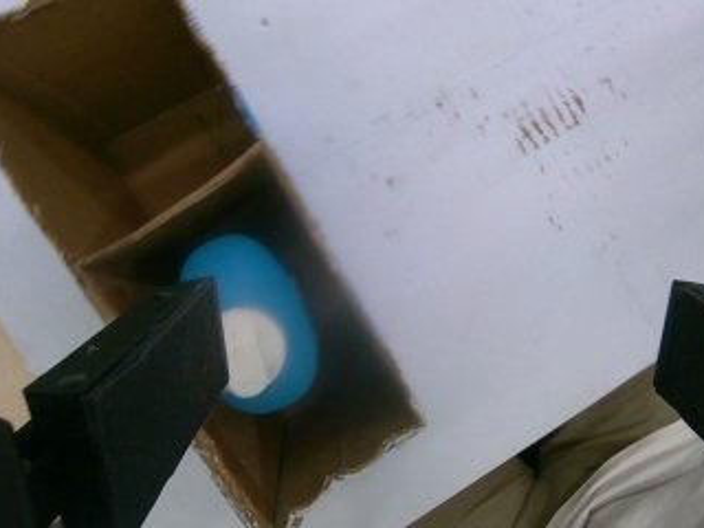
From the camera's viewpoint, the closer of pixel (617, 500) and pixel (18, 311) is pixel (18, 311).
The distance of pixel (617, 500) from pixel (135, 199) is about 55.5 centimeters.
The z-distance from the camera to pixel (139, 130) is 37.1 centimeters.
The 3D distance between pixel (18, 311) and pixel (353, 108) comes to 29.5 centimeters.
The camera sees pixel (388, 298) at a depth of 38.7 centimeters.
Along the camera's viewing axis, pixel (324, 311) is 38.6 centimeters out.
